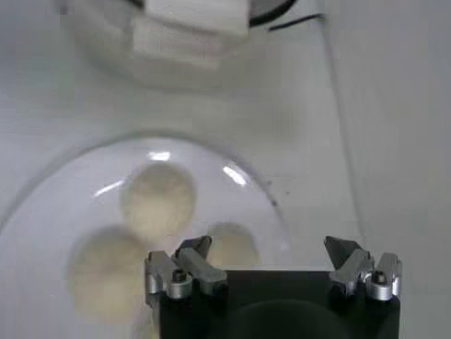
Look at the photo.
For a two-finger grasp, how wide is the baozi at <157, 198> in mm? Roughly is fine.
about 92 mm
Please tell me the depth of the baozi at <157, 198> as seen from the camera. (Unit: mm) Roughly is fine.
about 353 mm
